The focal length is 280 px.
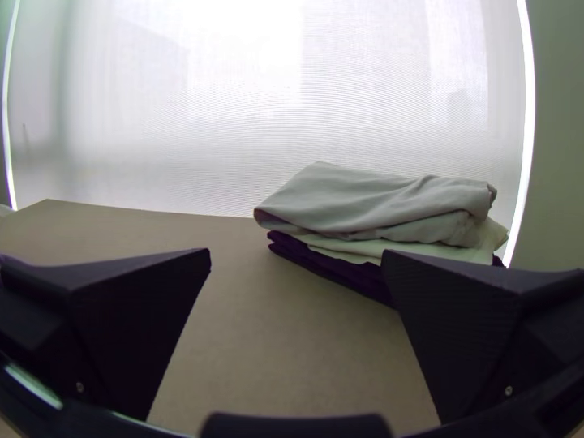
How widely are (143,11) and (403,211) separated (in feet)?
2.522

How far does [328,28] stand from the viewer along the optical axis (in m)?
0.492

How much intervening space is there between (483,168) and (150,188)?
33.28 inches

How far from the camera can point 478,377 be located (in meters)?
0.049

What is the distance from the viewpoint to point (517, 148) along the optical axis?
0.527 metres

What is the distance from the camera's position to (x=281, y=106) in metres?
0.563

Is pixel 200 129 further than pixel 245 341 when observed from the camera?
Yes

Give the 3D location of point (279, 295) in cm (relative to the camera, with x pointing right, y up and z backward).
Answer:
(-1.5, -9.4, -33.0)

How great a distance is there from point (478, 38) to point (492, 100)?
0.518ft

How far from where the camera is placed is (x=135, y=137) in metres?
0.621

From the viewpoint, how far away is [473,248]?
227 millimetres

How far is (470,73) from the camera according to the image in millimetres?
485

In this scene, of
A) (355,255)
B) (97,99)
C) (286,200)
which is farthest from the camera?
(97,99)

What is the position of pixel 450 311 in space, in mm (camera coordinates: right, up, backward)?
(42, -26, -63)

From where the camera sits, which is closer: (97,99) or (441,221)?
(441,221)

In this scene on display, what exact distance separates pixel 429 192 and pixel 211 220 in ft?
1.427

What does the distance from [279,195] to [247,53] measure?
357 mm

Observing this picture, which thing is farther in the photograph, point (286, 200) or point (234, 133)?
point (234, 133)

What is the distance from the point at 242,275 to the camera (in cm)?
37.4

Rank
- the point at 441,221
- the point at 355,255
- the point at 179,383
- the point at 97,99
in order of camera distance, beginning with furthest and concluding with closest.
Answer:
1. the point at 97,99
2. the point at 355,255
3. the point at 441,221
4. the point at 179,383

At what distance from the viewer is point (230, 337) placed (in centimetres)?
26.0

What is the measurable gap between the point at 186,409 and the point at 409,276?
0.201 metres

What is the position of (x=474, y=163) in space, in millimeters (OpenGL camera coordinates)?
(437, 121, -556)
